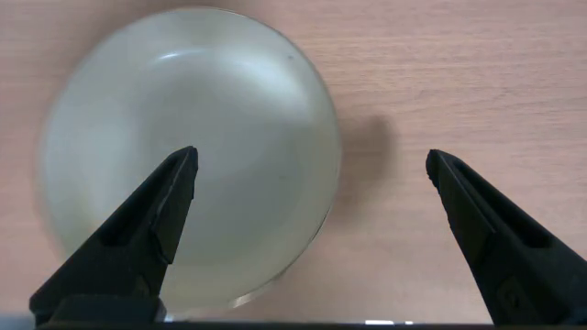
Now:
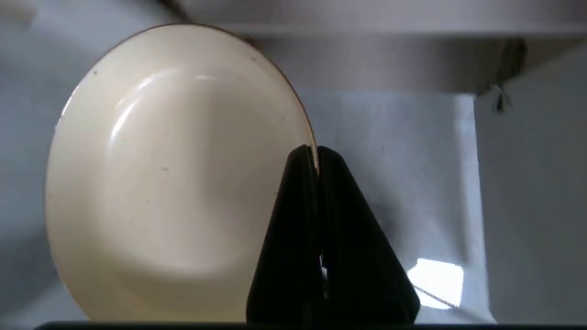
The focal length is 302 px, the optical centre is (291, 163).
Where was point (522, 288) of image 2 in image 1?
out of view
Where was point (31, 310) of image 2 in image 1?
out of view
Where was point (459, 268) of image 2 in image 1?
out of view
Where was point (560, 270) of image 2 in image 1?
out of view
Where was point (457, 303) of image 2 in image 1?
out of view
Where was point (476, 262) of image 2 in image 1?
out of view
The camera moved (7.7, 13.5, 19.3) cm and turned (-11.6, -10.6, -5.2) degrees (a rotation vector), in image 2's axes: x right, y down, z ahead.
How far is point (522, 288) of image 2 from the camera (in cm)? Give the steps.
Match in image 1: out of view, so can't triangulate
Depth by eye ≈ 40.3 cm
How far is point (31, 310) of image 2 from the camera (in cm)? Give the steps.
Match in image 1: out of view, so can't triangulate
Depth by eye ≈ 64.9 cm
